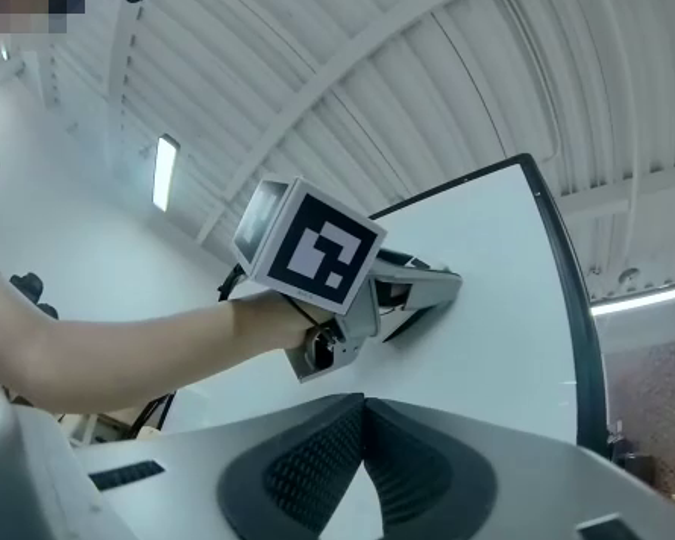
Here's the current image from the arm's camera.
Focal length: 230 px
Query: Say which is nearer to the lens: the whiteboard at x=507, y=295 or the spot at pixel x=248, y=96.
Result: whiteboard at x=507, y=295
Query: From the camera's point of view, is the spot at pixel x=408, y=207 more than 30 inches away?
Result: No.
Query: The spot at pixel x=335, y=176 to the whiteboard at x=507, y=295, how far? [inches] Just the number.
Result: 68.5
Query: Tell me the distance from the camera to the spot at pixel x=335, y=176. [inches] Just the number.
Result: 68.5
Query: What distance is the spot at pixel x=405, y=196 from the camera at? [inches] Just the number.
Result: 65.7
